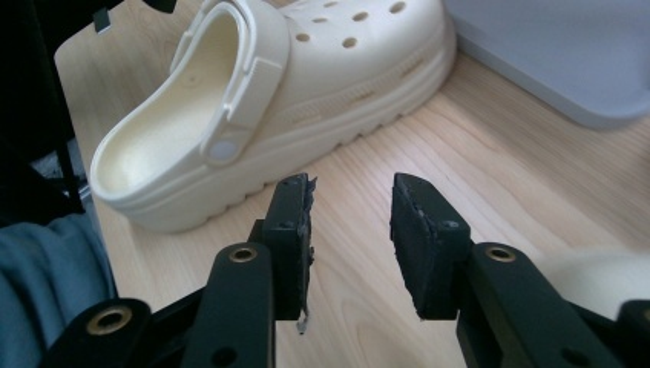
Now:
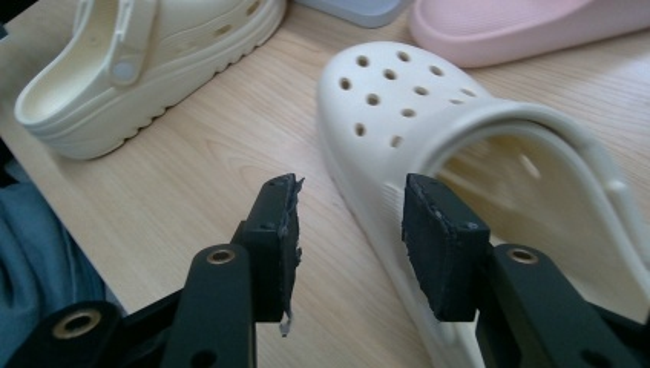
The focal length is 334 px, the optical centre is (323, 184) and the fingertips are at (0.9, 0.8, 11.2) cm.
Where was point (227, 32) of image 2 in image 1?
[367, 99]
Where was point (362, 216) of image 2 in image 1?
out of view
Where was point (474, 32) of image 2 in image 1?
out of view
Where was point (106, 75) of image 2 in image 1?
[200, 154]
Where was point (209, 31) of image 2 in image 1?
[344, 99]
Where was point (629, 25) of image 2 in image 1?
out of view
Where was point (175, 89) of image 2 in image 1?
[281, 165]
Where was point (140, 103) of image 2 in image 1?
[235, 181]
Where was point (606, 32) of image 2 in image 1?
out of view
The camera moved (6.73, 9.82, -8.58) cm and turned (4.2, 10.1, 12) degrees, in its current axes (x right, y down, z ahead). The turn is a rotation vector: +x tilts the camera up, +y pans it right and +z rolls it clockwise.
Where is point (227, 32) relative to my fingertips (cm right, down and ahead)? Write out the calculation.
In image 1: (367, 99)
Lens distortion: small
Without the rotation = (367, 99) rotated by (-4.2, -10.1, -12) degrees = (292, 124)
Disparity in y = 124 - 32 = 92 px
Pixels from centre = 124 - 184 = -60 px
Depth = (focal length × move down - pixels from centre × move ahead) / disparity = (334 × 9.82 - (-60) × (-8.58)) / 92 = (3279.88 - 514.8) / 92 = 2765.08 / 92 = 30.1 cm
Right of the camera ≈ -8.7 cm
Down from the camera ≈ -13.8 cm
From the fingertips = (right, down, depth) - fingertips = (-8.7, -13.8, 30.1) - (0.9, 0.8, 11.2) = (-9.6, -14.6, 18.9) cm
Would the fingertips close on that exact spot? no
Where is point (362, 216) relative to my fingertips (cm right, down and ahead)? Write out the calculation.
In image 1: out of view, so can't triangulate
Estimated depth ≈ 20.5 cm
Right of the camera = (x - centre x) × depth / focal length = (362 - 323) × 20.5 / 334 = 2.4 cm
Down from the camera = (y - centre y) × depth / focal length = (216 - 184) × 20.5 / 334 = 2.0 cm
From the fingertips = (right, down, depth) - fingertips = (2.4, 2.0, 20.5) - (0.9, 0.8, 11.2) = (1.5, 1.2, 9.3) cm
Would the fingertips close on that exact spot? no
